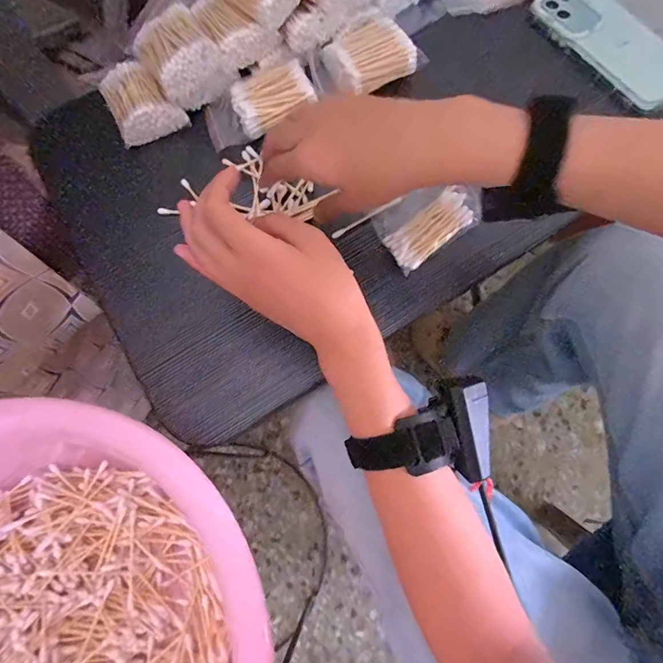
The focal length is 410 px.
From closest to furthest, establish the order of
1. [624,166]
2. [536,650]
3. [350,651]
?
[624,166] < [536,650] < [350,651]

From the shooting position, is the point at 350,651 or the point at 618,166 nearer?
the point at 618,166

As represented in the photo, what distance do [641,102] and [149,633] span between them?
0.613 meters

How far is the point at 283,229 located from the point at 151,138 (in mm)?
216

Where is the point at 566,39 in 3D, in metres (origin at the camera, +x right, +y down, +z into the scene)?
(0.223, -0.276, 0.391)

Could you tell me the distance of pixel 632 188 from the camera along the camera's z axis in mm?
223

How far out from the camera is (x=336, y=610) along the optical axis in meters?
0.722

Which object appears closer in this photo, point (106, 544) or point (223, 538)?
point (223, 538)

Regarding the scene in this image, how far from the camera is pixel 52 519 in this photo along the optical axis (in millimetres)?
331

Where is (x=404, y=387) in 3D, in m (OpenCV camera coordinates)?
(0.065, 0.049, 0.365)

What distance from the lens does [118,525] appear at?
0.335m

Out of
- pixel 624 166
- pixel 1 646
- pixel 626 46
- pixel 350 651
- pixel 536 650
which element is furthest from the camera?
pixel 350 651

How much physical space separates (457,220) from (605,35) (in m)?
0.247

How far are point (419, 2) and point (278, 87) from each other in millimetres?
199

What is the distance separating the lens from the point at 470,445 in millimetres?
285

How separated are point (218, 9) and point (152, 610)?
51.1 cm

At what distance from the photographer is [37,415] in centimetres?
27.2

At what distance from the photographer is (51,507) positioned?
1.090 ft

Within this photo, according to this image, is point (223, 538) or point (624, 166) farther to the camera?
point (223, 538)

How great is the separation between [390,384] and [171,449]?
15.0 centimetres

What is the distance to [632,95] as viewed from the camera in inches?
14.75

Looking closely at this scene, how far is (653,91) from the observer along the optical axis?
0.371 m

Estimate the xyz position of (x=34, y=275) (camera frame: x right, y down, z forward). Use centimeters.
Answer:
(-27.7, -5.2, 38.4)
